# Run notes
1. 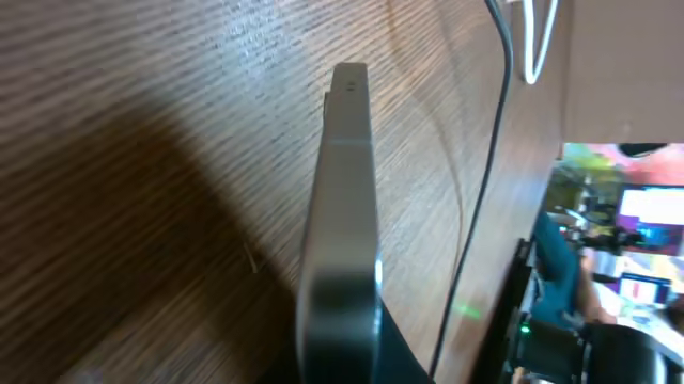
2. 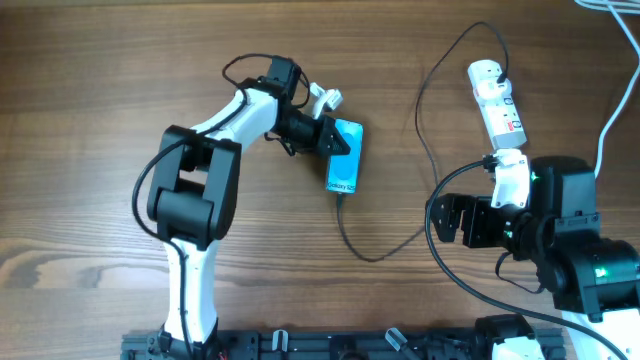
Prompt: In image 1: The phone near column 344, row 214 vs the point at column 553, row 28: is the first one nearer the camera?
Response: Yes

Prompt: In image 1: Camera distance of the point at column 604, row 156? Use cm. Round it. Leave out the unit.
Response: 187

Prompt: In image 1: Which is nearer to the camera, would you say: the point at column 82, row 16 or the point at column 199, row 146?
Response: point at column 82, row 16

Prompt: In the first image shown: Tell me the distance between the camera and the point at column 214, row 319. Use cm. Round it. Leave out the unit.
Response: 11

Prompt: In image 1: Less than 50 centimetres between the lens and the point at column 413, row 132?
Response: Yes

